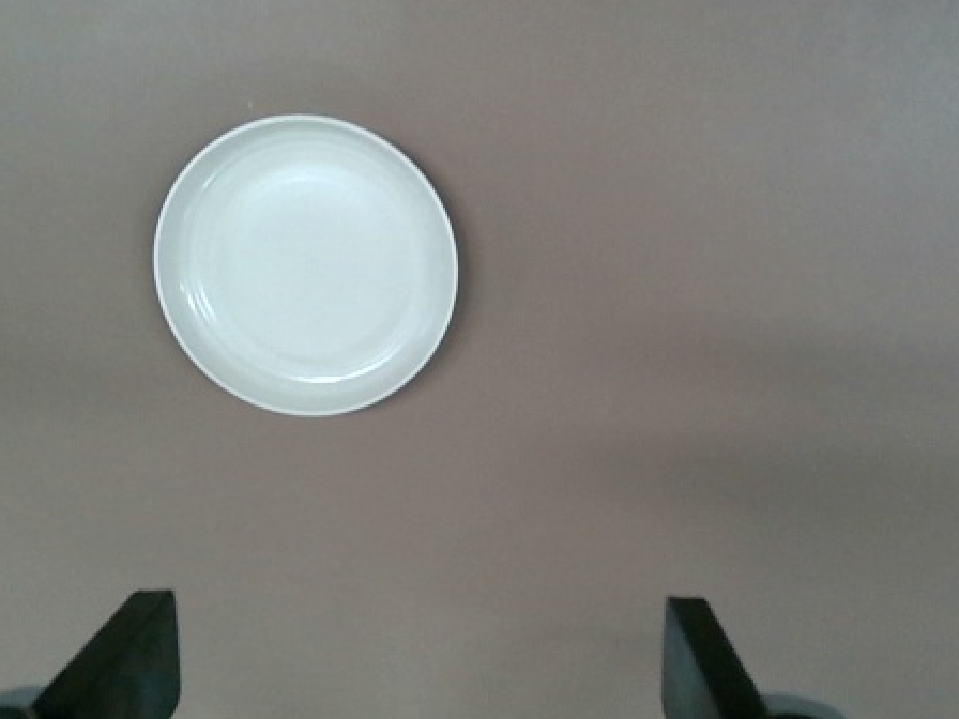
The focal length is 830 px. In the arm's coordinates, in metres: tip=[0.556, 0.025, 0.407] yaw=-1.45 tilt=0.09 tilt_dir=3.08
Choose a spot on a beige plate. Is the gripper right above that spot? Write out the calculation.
Beige plate: pixel (307, 266)
Going straight down, the gripper lands at: (469, 280)
Gap right in the picture: about -0.109 m
Gap up in the picture: about 0.011 m
Picture right, in the arm's axes = (cos(yaw), sin(yaw)) = (cos(-1.45), sin(-1.45)) = (0.121, -0.993)
Picture up, in the arm's axes = (-sin(yaw), cos(yaw)) = (0.993, 0.121)
Move = gap right * picture right + gap up * picture up = -0.109 * (0.121, -0.993) + 0.011 * (0.993, 0.121) = (-0.002, 0.110) m
Target = tip + move = (0.556, 0.025) + (-0.002, 0.110) = (0.554, 0.135) m
Distance to move = sqrt((-0.002)^2 + 0.110^2) = 0.110 m
Lined up (within 0.02 m)? 0.110 >= 0.02, so no
